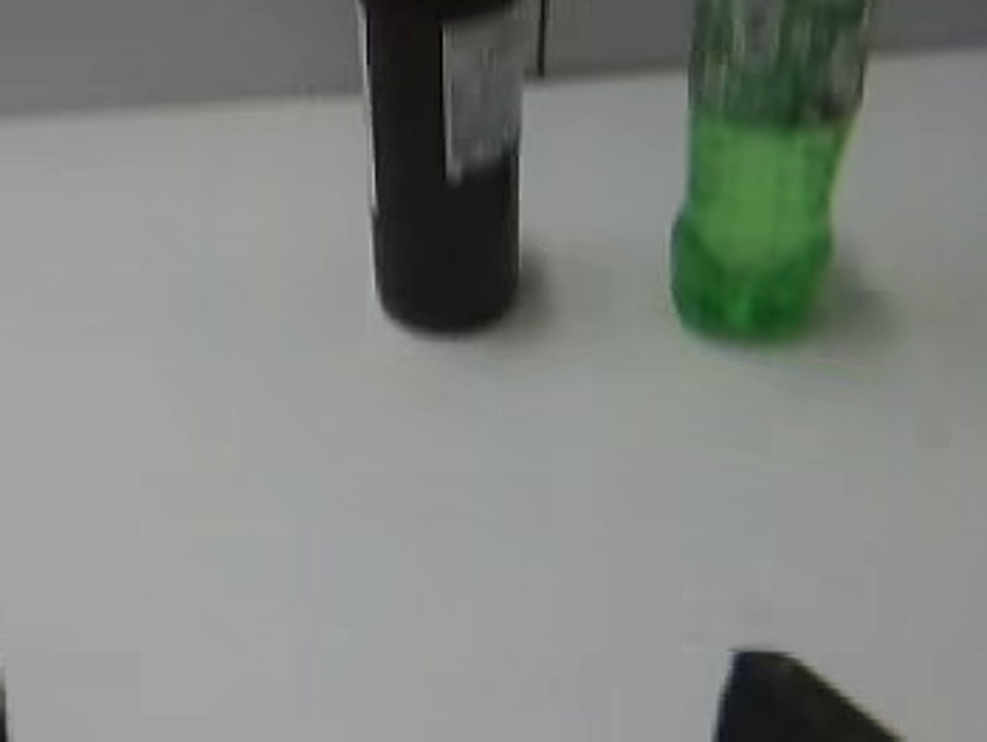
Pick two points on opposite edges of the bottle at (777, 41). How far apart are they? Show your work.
Physical span ≈ 5.8 cm
Opposite edges: (696, 33), (867, 50)
Apparent span = √((867 − 696)² + (50 − 33)²) = 172 px
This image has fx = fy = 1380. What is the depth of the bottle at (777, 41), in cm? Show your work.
Depth = focal length × physical span ÷ apparent span = 1380 × 5.8 ÷ 172 = 46.5 cm
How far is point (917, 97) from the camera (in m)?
0.717
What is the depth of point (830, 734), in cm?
10.0
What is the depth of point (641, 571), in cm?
48.5
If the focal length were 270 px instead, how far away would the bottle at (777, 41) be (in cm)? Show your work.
Depth = focal length × physical span ÷ apparent span = 270 × 5.8 ÷ 172 = 9.1 cm
